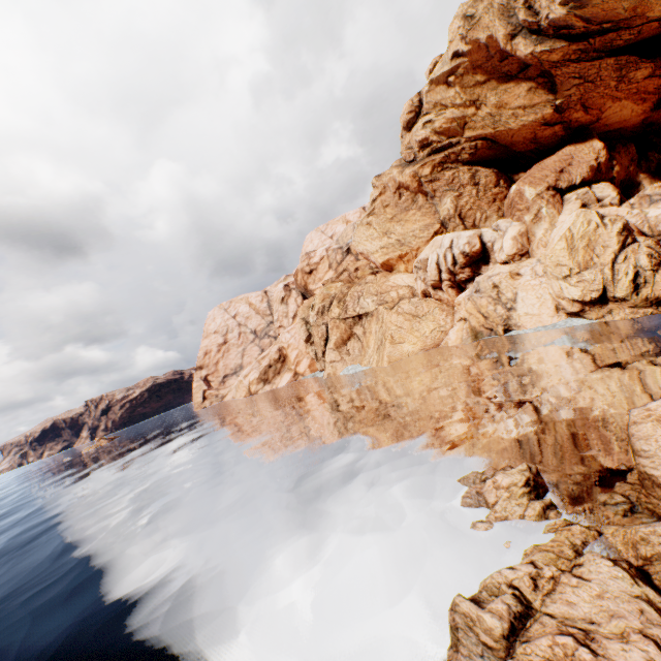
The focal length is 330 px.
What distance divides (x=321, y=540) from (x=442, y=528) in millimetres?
4088

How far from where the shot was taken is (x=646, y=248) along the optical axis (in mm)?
22125

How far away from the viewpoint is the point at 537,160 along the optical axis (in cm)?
4081

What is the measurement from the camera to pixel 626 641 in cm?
479

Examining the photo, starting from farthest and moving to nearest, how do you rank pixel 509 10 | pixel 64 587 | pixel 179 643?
pixel 509 10, pixel 64 587, pixel 179 643

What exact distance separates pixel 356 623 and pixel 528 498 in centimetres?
554

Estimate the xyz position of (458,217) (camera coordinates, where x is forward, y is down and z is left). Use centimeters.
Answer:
(4619, -1580, -1783)

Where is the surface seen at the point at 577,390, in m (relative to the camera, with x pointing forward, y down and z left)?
(15.20, 2.78, -11.37)

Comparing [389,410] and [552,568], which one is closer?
[552,568]

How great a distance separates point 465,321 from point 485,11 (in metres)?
29.9

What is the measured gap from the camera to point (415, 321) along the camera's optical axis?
1817 inches

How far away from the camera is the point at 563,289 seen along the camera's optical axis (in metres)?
27.2

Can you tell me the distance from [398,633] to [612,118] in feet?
151

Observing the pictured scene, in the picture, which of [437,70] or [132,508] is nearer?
[132,508]

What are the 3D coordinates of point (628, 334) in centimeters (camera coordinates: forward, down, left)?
(2020, 22, -1821)

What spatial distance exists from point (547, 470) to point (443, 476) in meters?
3.40

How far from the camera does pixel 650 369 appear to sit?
14.7 m

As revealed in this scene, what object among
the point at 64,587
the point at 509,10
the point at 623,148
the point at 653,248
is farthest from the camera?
the point at 623,148

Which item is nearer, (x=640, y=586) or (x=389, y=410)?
(x=640, y=586)

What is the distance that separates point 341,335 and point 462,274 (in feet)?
67.6

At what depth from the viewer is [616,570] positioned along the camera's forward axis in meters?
5.83

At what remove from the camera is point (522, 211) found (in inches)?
1383

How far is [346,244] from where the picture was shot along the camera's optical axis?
74.8m
